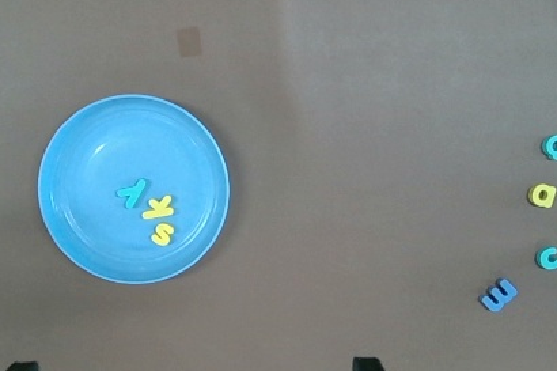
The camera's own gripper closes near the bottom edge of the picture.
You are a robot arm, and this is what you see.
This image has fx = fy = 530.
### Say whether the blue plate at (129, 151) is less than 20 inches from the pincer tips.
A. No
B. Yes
B

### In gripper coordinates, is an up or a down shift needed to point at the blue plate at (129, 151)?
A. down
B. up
B

